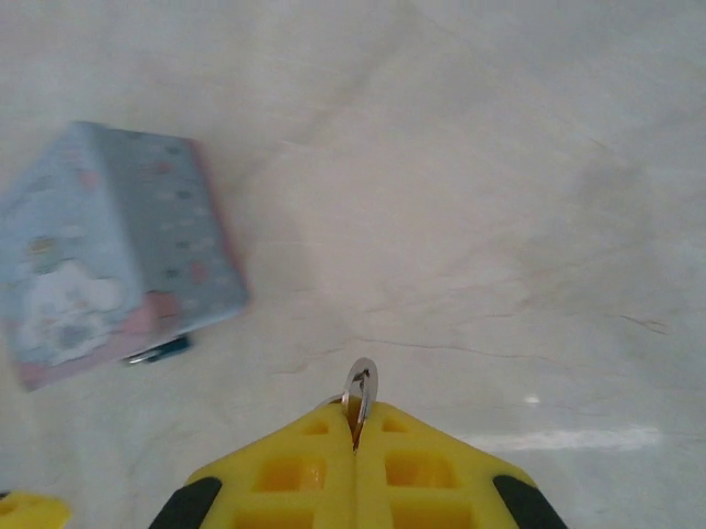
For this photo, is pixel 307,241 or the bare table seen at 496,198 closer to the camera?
bare table seen at 496,198
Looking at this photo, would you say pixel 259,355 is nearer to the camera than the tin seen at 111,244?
No
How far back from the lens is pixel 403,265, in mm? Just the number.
230
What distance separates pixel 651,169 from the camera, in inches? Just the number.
6.7
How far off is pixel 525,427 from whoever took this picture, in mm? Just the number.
211
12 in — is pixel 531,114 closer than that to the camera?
Yes
